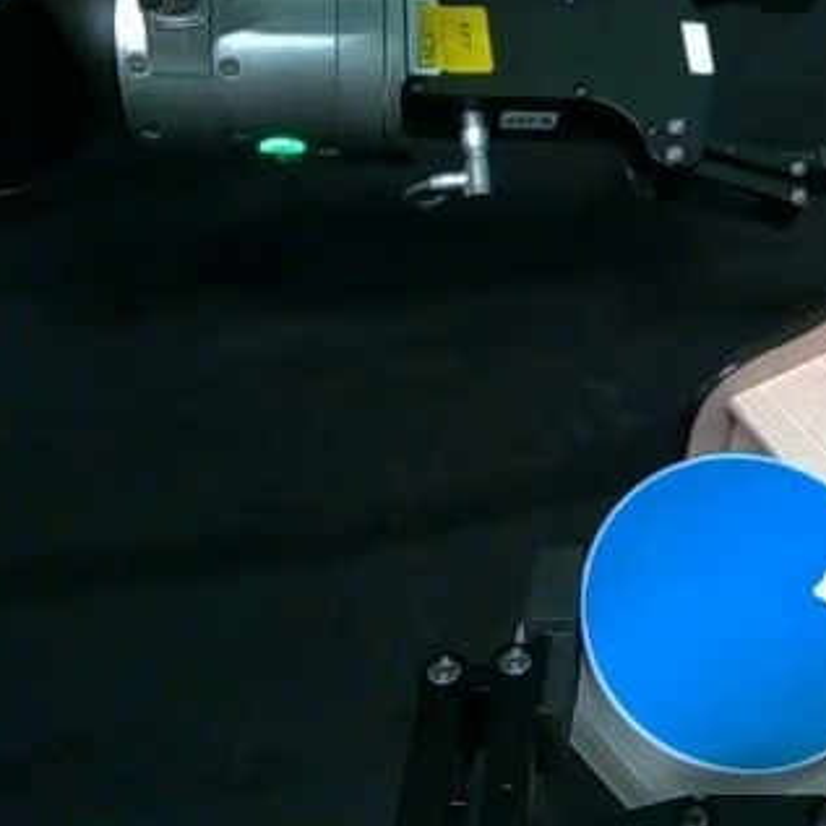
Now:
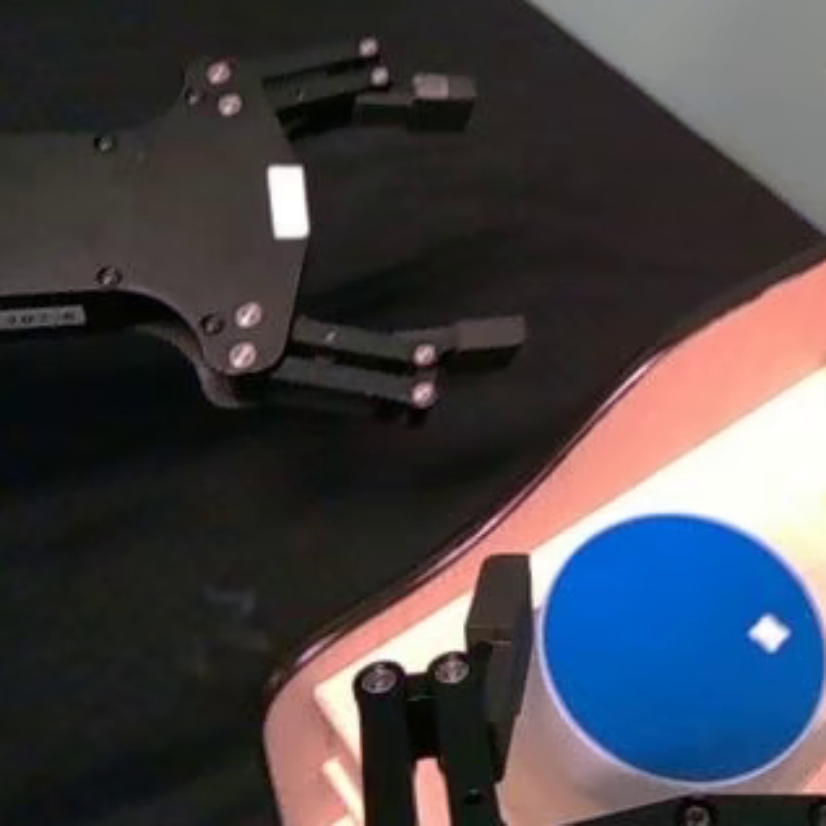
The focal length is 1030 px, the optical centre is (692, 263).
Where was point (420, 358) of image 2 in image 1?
[795, 170]
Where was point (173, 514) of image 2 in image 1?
[548, 323]
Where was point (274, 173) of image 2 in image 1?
[686, 26]
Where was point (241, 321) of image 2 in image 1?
[671, 129]
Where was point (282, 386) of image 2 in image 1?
[697, 182]
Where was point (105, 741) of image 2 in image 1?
[522, 470]
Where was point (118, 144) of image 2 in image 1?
[578, 0]
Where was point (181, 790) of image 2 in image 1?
[581, 509]
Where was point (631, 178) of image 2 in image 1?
out of view
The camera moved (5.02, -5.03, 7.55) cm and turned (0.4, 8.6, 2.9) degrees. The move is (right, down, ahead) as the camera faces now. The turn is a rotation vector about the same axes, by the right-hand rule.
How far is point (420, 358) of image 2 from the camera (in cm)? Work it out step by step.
Match in image 1: (795, 170)
Lens distortion: small
With the camera's turn undone = (795, 170) rotated by (-0.4, -8.6, -2.9) degrees = (635, 176)
Disparity in x = 635 - 420 = 215 px
Pixels from centre = 635 - 692 = -57 px
Depth = (focal length · move right - pixels from centre · move ahead) / disparity = (1030 · 5.02 - (-57) · 7.55) / 215 = (5170.6 - (-430.35)) / 215 = 5600.95 / 215 = 26.1 cm
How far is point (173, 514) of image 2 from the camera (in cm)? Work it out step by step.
Match in image 1: (548, 323)
Lens distortion: small
With the camera's turn undone = (548, 323) rotated by (-0.4, -8.6, -2.9) degrees = (389, 344)
Disparity in x = 389 - 173 = 216 px
Pixels from centre = 389 - 692 = -303 px
Depth = (focal length · move right - pixels from centre · move ahead) / disparity = (1030 · 5.02 - (-303) · 7.55) / 216 = (5170.6 - (-2287.65)) / 216 = 7458.25 / 216 = 34.5 cm
